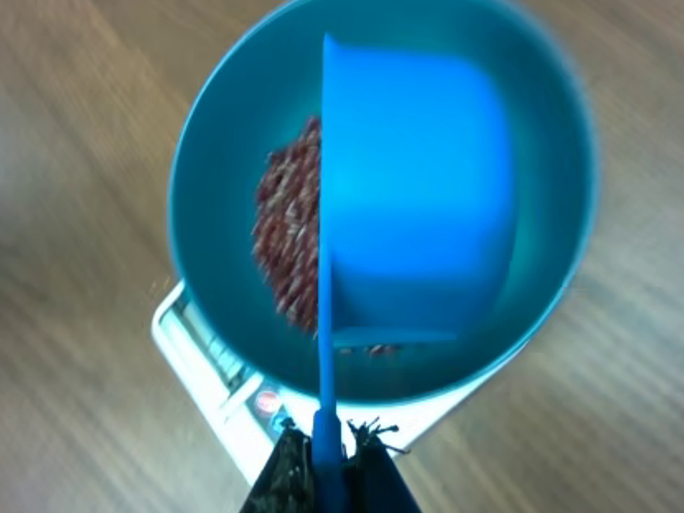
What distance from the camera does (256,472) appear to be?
0.293 metres

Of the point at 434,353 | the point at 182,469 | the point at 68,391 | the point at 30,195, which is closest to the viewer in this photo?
the point at 434,353

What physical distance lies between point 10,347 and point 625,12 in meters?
0.442

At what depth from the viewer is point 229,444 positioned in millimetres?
300

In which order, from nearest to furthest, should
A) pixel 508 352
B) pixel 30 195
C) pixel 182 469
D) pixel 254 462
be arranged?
pixel 508 352, pixel 254 462, pixel 182 469, pixel 30 195

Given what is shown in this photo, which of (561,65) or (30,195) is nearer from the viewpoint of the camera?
(561,65)

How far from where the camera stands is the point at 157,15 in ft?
1.243

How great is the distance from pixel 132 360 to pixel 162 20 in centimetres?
23.5

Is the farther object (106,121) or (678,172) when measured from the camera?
(106,121)

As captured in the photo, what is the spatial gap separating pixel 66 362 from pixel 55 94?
0.197 metres

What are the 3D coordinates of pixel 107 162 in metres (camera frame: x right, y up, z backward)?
(-0.163, 0.065, -0.374)

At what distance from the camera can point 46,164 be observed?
0.392 m

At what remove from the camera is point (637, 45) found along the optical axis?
0.275 meters

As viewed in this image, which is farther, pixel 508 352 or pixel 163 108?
pixel 163 108

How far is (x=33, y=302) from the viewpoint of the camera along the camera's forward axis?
378mm

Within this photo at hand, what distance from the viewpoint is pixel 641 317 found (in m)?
0.257

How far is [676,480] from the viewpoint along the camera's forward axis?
0.243 m

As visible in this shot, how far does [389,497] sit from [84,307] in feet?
1.138

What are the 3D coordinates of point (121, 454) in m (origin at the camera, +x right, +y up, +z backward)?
(-0.141, -0.126, -0.339)

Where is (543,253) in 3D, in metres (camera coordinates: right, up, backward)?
(0.078, 0.001, -0.206)

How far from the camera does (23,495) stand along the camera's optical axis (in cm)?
35.9

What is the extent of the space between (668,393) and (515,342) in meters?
0.127

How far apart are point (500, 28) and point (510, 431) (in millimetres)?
189
